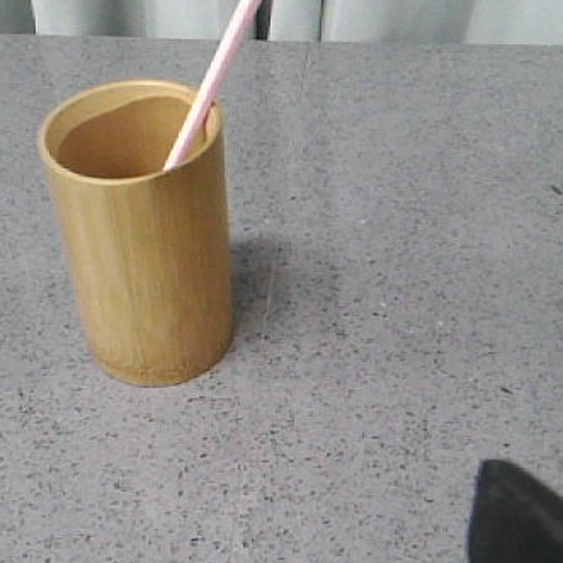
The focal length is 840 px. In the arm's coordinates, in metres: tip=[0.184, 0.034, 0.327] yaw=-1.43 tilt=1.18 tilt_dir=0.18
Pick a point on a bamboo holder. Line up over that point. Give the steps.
Bamboo holder: pixel (142, 225)
Going straight down, the gripper lands: below the picture
Offset right in the picture ~ -0.044 m
Offset up in the picture ~ 0.210 m
Picture right, in the arm's axes = (cos(yaw), sin(yaw)) = (cos(-1.43), sin(-1.43)) = (0.140, -0.990)
Picture up, in the arm's axes = (-sin(yaw), cos(yaw)) = (0.990, 0.140)
Move = offset right * picture right + offset up * picture up = -0.044 * (0.140, -0.990) + 0.210 * (0.990, 0.140) = (0.202, 0.073) m
Goal = tip + move = (0.184, 0.034) + (0.202, 0.073) = (0.386, 0.107) m
Distance to move = sqrt(0.202**2 + 0.073**2) = 0.215 m
Lined up before the move (within 0.02 m)? 0.215 >= 0.02, so no
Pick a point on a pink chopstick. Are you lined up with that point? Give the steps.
Pink chopstick: pixel (237, 33)
Going straight down, the gripper lands: below the picture
Offset right in the picture ~ 0.002 m
Offset up in the picture ~ 0.268 m
Picture right, in the arm's axes = (cos(yaw), sin(yaw)) = (cos(-1.43), sin(-1.43)) = (0.140, -0.990)
Picture up, in the arm's axes = (-sin(yaw), cos(yaw)) = (0.990, 0.140)
Move = offset right * picture right + offset up * picture up = 0.002 * (0.140, -0.990) + 0.268 * (0.990, 0.140) = (0.266, 0.036) m
Goal = tip + move = (0.184, 0.034) + (0.266, 0.036) = (0.450, 0.070) m
Distance to move = sqrt(0.266**2 + 0.036**2) = 0.268 m
Lined up (within 0.02 m)? 0.268 >= 0.02, so no
